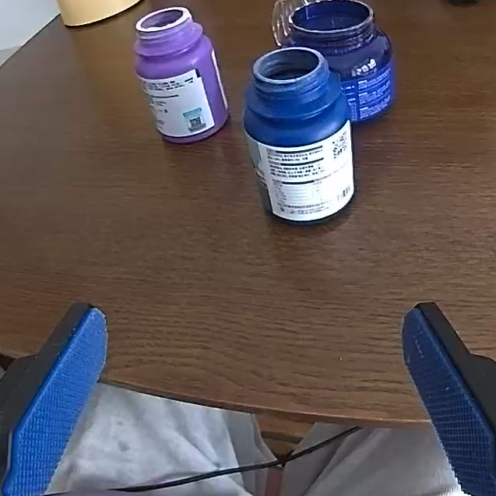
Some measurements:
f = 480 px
<question>Rotate the picture so its right edge becomes the top. Is the purple bottle at pixel (181, 76) now above or below the tall blue bottle at pixel (302, 138)?</question>
<answer>Below</answer>
<question>After a 90-degree clockwise rotation of the image, is the purple bottle at pixel (181, 76) positioned below or above the wide dark-blue jar?</question>
<answer>Above</answer>
